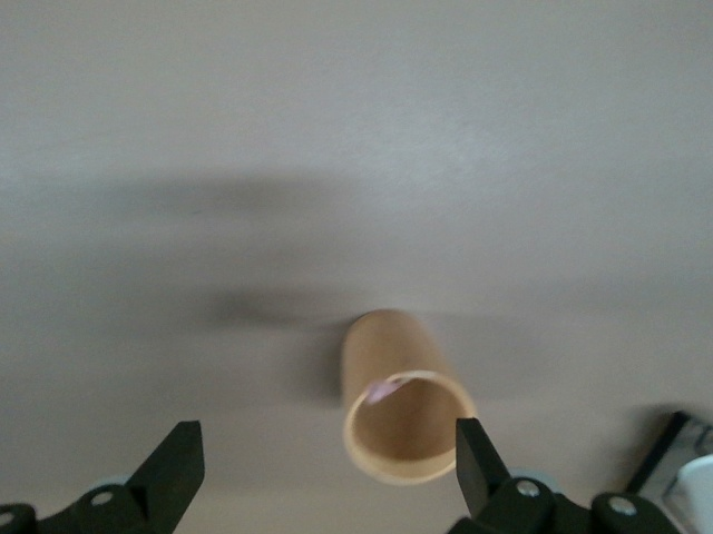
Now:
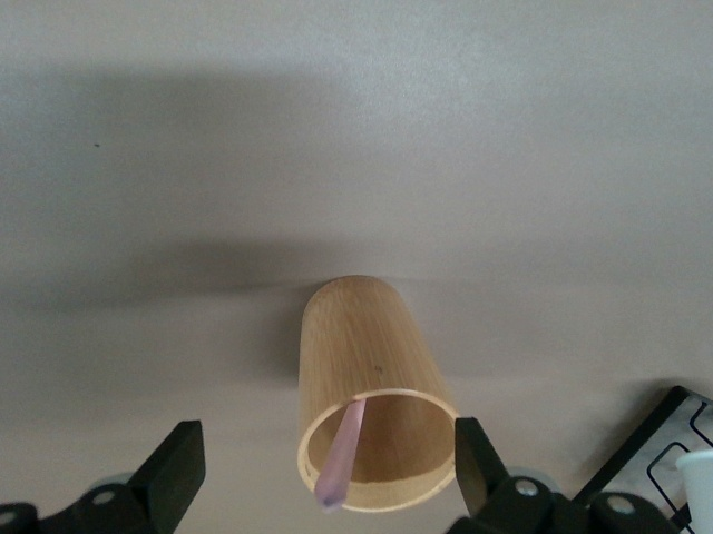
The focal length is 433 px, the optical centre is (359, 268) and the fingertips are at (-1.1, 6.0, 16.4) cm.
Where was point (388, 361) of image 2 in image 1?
[411, 359]
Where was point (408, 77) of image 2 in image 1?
[419, 159]
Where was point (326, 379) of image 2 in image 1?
[364, 375]
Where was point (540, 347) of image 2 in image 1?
[549, 373]
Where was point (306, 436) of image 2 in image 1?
[350, 414]
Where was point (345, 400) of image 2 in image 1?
[378, 382]
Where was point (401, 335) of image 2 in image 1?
[422, 345]
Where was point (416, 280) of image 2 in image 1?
[435, 312]
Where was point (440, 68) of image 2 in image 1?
[443, 150]
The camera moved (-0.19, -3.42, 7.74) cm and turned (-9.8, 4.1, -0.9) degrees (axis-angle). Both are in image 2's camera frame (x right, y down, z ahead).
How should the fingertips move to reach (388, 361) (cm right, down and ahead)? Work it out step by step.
In image 1: (411, 359)
Lens distortion: small
Without the rotation = (411, 359) rotated by (9.8, -4.1, 0.9) degrees = (378, 284)
Disparity in y = 284 - 361 = -77 px
Pixels from centre = 284 - 268 = 16 px
Depth = (focal length × move down - pixels from centre × move ahead) / disparity = (433 × (-3.42) - 16 × 7.74) / (-77) = (-1480.86 - 123.84) / (-77) = -1604.7 / (-77) = 20.8 cm
Right of the camera = (x - centre x) × depth / focal length = (388 - 359) × 20.8 / 433 = 1.4 cm
Down from the camera = (y - centre y) × depth / focal length = (361 - 268) × 20.8 / 433 = 4.5 cm
Offset = (right, down, depth) - fingertips = (1.4, 4.5, 20.8) - (-1.1, 6.0, 16.4) = (2.5, -1.5, 4.4) cm
Would the fingertips close on that exact spot? no
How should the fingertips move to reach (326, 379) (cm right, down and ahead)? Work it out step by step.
In image 1: (364, 375)
Lens distortion: small
Without the rotation = (364, 375) rotated by (9.8, -4.1, 0.9) degrees = (332, 299)
Disparity in y = 299 - 379 = -80 px
Pixels from centre = 299 - 268 = 31 px
Depth = (focal length × move down - pixels from centre × move ahead) / disparity = (433 × (-3.42) - 31 × 7.74) / (-80) = (-1480.86 - 239.94) / (-80) = -1720.8 / (-80) = 21.5 cm
Right of the camera = (x - centre x) × depth / focal length = (326 - 359) × 21.5 / 433 = -1.6 cm
Down from the camera = (y - centre y) × depth / focal length = (379 - 268) × 21.5 / 433 = 5.5 cm
Offset = (right, down, depth) - fingertips = (-1.6, 5.5, 21.5) - (-1.1, 6.0, 16.4) = (-0.5, -0.5, 5.1) cm
Would the fingertips close on that exact spot? no
